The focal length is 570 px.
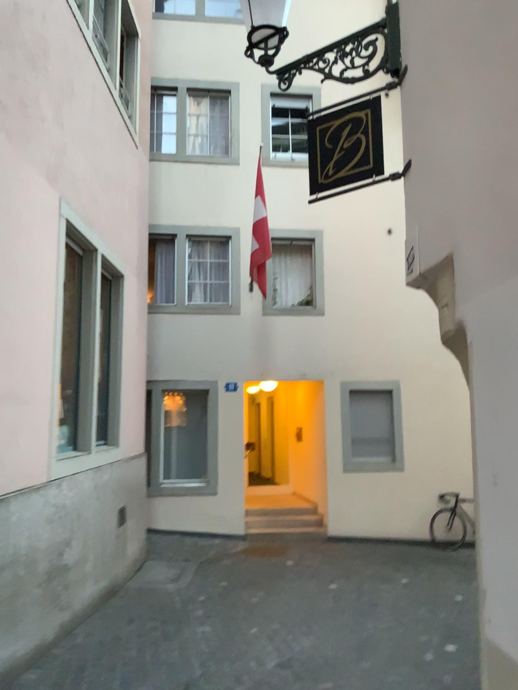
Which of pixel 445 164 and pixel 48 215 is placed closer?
pixel 445 164

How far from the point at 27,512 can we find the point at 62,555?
2.40ft

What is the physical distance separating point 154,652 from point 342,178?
3.54 metres

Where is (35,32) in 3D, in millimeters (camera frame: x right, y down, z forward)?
(-1658, -2272, 4270)

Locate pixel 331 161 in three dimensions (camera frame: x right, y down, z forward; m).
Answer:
(0.45, -1.08, 3.52)

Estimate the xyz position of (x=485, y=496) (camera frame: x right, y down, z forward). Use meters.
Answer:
(0.84, 0.58, 2.12)

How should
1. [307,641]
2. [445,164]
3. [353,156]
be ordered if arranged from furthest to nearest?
[307,641] > [353,156] > [445,164]

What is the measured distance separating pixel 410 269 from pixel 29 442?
2.85 metres

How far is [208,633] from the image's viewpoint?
178 inches

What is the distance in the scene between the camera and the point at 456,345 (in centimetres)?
251

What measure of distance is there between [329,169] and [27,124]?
2.23 m

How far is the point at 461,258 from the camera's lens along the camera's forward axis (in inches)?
92.7

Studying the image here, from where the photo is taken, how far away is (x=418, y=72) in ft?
9.52

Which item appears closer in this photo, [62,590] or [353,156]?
[353,156]

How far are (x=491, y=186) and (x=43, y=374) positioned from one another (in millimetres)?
3308

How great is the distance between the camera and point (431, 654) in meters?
4.26

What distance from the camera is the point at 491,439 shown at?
2096mm

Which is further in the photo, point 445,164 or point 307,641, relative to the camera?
point 307,641

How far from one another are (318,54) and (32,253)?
2407 millimetres

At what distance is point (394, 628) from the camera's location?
4797 millimetres

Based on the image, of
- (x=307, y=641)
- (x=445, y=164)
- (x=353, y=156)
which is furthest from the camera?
(x=307, y=641)

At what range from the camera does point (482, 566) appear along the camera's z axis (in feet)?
6.94

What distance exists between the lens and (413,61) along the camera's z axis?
9.82 feet
